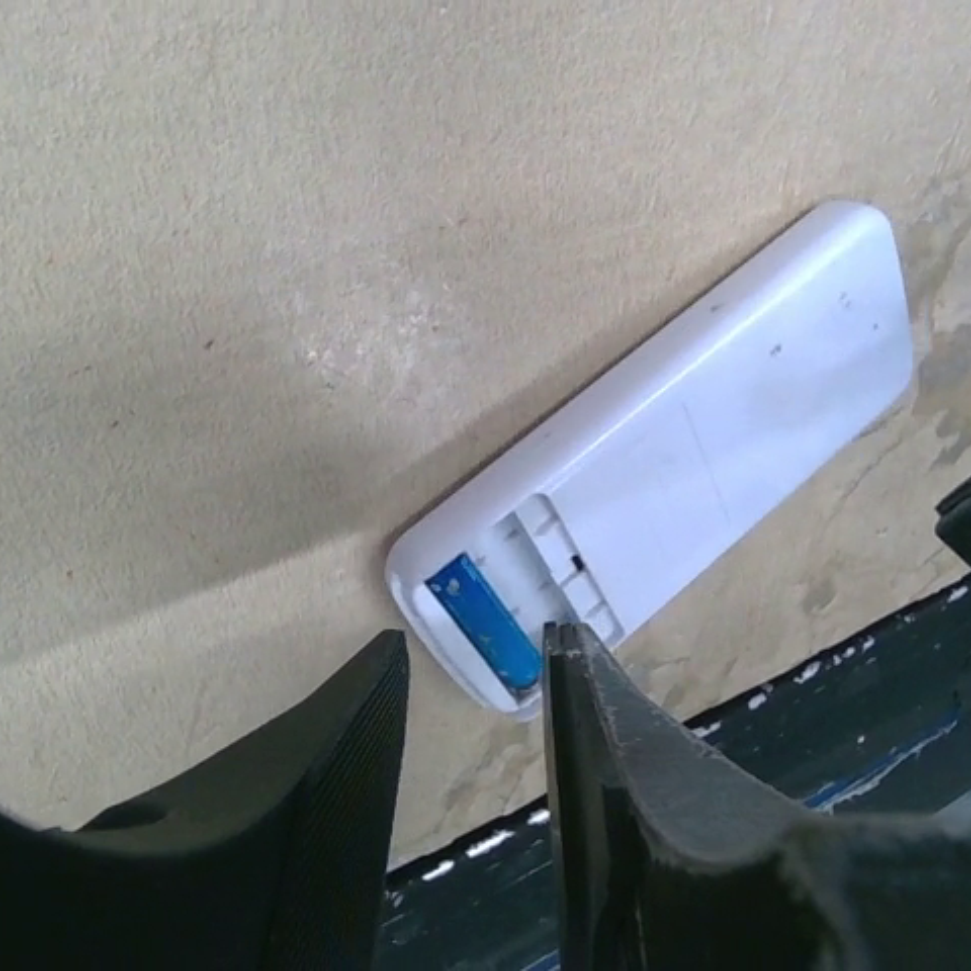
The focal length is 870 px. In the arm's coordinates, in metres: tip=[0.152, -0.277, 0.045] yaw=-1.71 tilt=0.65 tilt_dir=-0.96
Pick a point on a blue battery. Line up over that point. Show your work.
Blue battery: pixel (464, 591)
Where the gripper would land: (426, 570)
Offset right in the image ≈ 0.007 m
Offset up in the image ≈ -0.005 m
Image right, in the arm's axes = (cos(yaw), sin(yaw)) = (cos(-1.71), sin(-1.71)) = (-0.139, -0.990)
Image up, in the arm's axes = (-sin(yaw), cos(yaw)) = (0.990, -0.139)
Move = offset right × image right + offset up × image up = 0.007 × (-0.139, -0.990) + (-0.005) × (0.990, -0.139) = (-0.006, -0.006) m
New position = tip + move = (0.152, -0.277) + (-0.006, -0.006) = (0.146, -0.283) m
Distance to move = √((-0.006)² + (-0.006)²) = 0.008 m
Lined up already (within 0.02 m)? 0.008 < 0.02, so yes
